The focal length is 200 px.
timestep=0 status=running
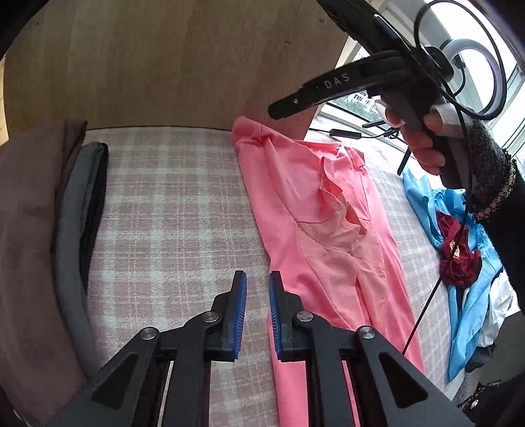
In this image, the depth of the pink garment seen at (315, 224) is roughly 8.5 inches.
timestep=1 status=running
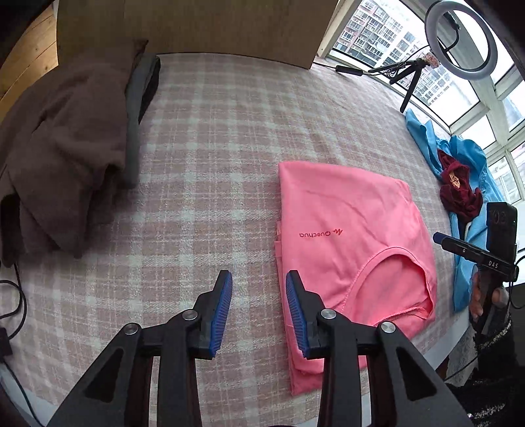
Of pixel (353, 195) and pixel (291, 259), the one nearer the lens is pixel (291, 259).
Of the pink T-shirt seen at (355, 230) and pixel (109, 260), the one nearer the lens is pixel (109, 260).
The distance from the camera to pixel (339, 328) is 2.6 inches.
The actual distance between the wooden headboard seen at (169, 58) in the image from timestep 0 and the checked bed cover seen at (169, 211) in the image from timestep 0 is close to 6.4 inches.
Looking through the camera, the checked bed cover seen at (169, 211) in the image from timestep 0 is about 6.9 inches away.
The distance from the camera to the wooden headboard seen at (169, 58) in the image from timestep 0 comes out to 5.9 inches.
